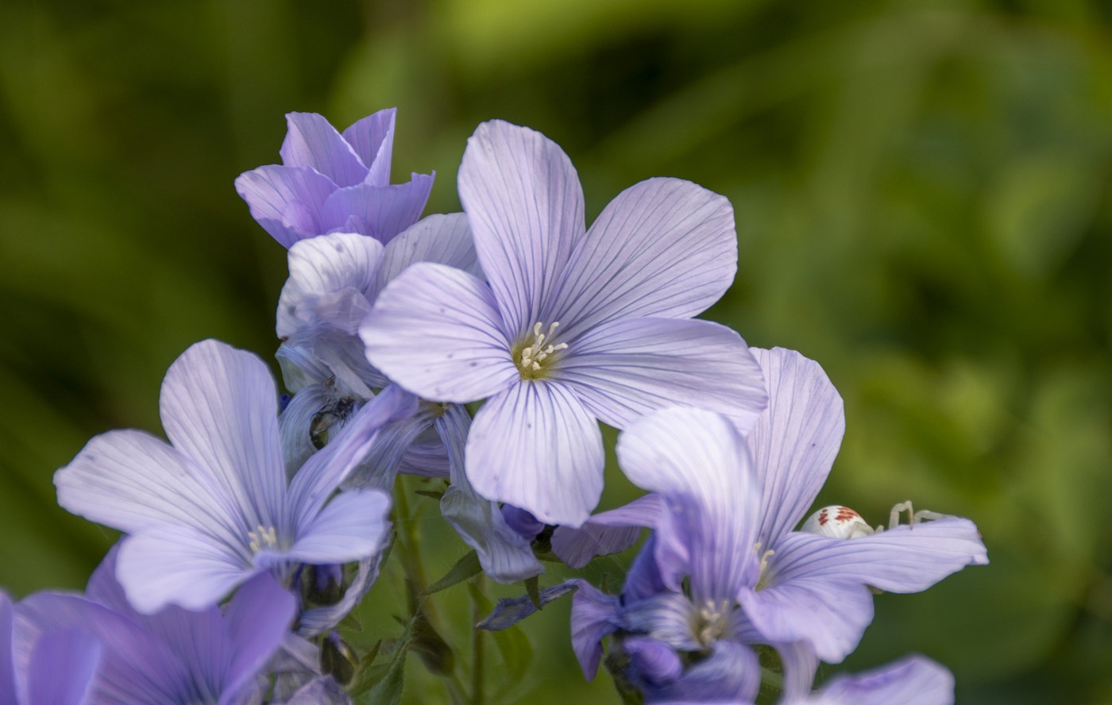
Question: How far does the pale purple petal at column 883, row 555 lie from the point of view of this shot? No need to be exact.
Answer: roughly 14 cm

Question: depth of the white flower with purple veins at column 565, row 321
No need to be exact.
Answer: roughly 16 cm

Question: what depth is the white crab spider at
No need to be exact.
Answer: roughly 15 cm

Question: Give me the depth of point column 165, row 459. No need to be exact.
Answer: roughly 15 cm

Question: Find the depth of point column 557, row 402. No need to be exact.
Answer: roughly 15 cm

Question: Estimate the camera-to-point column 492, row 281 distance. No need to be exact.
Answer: roughly 15 cm

